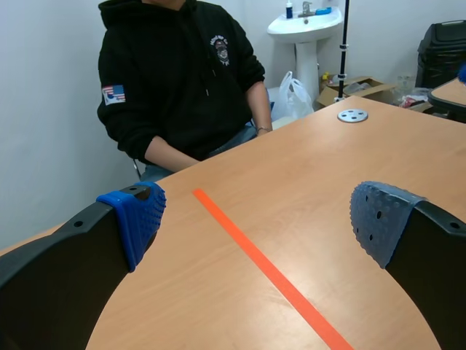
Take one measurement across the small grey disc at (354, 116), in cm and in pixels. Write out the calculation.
Actual span ~ 7.5 cm
Opposite edges: (338, 116), (368, 116)
Span in pixels = 368 - 338 = 30 px
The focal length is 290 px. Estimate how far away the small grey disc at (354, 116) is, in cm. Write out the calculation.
Distance = focal length * actual span / span in pixels = 290 * 7.5 / 30 = 72.5 cm
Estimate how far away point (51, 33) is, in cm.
80.4
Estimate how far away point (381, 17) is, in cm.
210.5
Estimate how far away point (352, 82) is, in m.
2.172
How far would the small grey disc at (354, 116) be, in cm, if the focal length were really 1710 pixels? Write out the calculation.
Distance = focal length * actual span / span in pixels = 1710 * 7.5 / 30 = 427.5 cm
